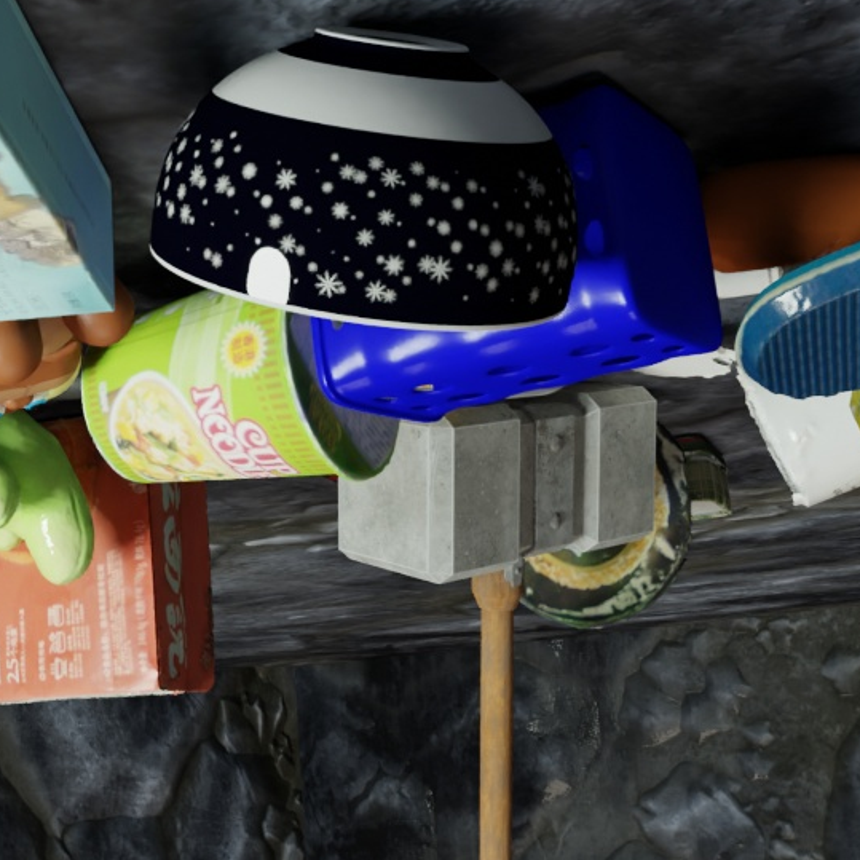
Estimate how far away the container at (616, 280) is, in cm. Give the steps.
Edges: (309, 324), (705, 229)
True span ≈ 14.0 cm
Apparent span = √((705 - 309)² + (324 - 229)²) = 407 px
Focal length ≈ 1460 px
Depth = focal length × true span / apparent span = 1460 × 14.0 / 407 = 50.2 cm
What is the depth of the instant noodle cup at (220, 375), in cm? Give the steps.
Edges: (88, 430), (398, 424)
True span ≈ 12.8 cm
Apparent span = √((398 - 88)² + (430 - 424)²) = 310 px
Depth = focal length × true span / apparent span = 1460 × 12.8 / 310 = 60.3 cm
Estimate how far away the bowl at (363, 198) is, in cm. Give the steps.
Edges: (155, 192), (574, 192)
True span ≈ 11.7 cm
Apparent span = 574 - 155 = 419 px
Depth = focal length × true span / apparent span = 1460 × 11.7 / 419 = 40.8 cm
